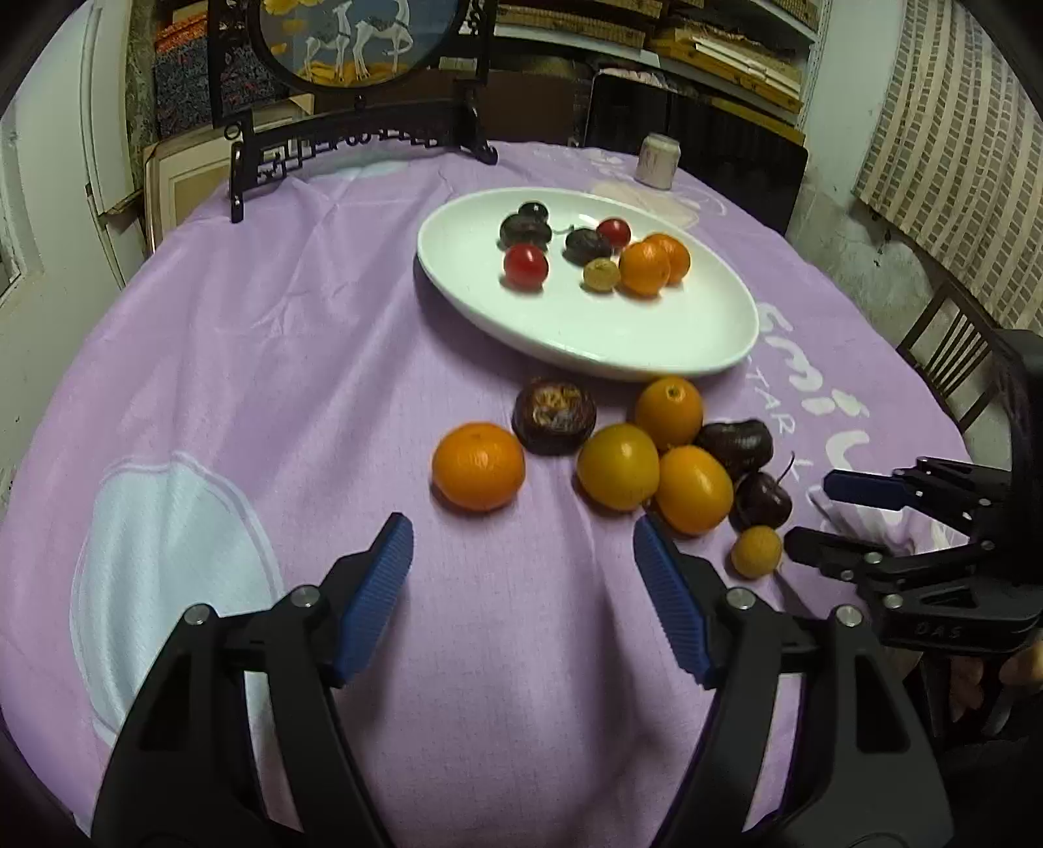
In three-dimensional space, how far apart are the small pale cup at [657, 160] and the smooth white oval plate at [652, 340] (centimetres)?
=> About 46.3 centimetres.
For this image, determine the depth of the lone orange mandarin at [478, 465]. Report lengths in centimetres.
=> About 15.0 centimetres.
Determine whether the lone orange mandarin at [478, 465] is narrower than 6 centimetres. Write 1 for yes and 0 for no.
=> 1
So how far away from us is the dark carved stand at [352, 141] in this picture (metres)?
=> About 0.434 metres.
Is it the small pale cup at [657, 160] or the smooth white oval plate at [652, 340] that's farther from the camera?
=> The small pale cup.
